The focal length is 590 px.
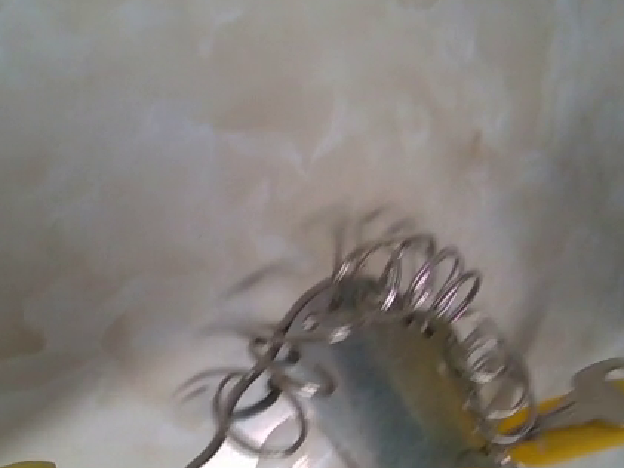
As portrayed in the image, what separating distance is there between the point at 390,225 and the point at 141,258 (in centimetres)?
7.8

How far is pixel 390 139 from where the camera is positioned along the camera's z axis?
177 millimetres

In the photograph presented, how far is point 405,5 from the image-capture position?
187 mm

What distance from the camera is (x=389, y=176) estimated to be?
17.6 centimetres

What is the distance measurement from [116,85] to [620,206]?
0.719 ft

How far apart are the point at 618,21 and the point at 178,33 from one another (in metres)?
0.22

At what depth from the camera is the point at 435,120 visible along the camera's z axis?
0.625ft

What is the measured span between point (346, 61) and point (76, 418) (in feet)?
0.39

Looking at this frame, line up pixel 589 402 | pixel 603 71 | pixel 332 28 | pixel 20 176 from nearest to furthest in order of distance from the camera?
pixel 20 176
pixel 332 28
pixel 589 402
pixel 603 71

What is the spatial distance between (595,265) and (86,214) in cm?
20.3

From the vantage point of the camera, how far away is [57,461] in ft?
0.36

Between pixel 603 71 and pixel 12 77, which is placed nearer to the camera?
pixel 12 77

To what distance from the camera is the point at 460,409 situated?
0.19m

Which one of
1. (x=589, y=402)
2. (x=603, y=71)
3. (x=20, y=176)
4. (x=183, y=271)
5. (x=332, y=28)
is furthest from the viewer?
(x=603, y=71)

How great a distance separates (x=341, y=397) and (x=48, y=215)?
0.292 ft

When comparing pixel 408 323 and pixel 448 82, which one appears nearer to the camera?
pixel 408 323

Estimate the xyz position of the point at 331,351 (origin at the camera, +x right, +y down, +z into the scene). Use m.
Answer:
(0.005, 0.032, 0.156)

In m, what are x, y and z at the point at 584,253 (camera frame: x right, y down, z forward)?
(0.106, 0.008, 0.240)

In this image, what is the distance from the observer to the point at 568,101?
0.791 ft

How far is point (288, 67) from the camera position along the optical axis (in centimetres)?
15.6

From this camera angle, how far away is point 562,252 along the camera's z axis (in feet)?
0.75

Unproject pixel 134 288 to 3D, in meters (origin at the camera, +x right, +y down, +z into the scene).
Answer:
(-0.039, 0.012, 0.124)

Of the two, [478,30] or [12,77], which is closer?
[12,77]
